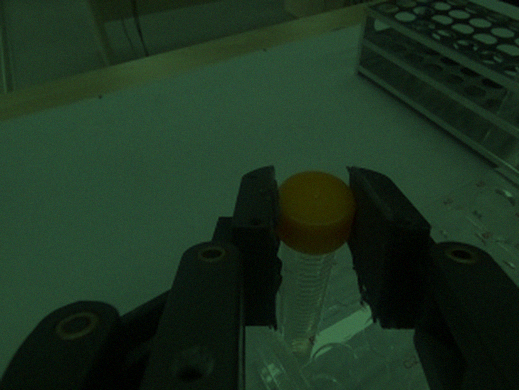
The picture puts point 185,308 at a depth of 5.9 cm.
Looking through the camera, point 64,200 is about 28.6 cm away.
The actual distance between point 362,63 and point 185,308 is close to 38.7 cm.
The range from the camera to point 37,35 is 220.1 cm.
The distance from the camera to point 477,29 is 31.1 cm.
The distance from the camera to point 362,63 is 38.9 cm.
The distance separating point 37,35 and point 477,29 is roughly 254.5 cm.
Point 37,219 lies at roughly 27.3 cm from the camera.
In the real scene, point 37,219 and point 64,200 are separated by 2.2 cm, point to point.
